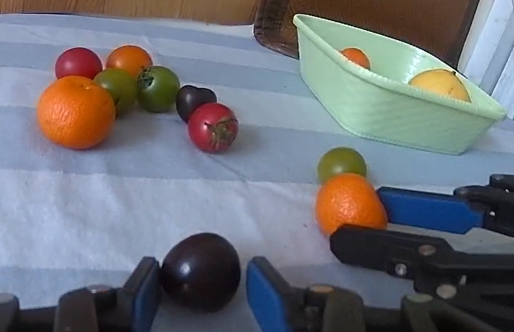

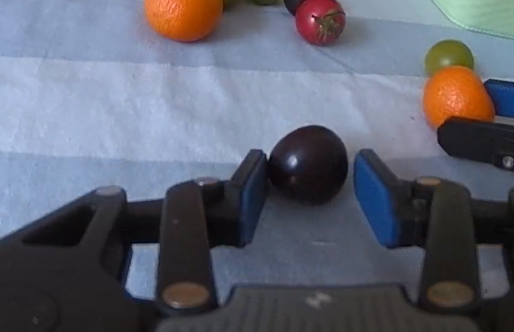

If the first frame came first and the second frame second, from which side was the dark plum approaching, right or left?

left

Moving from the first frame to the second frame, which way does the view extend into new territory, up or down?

down

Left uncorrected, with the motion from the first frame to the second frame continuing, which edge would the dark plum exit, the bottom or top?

top

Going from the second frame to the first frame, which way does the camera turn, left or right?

right

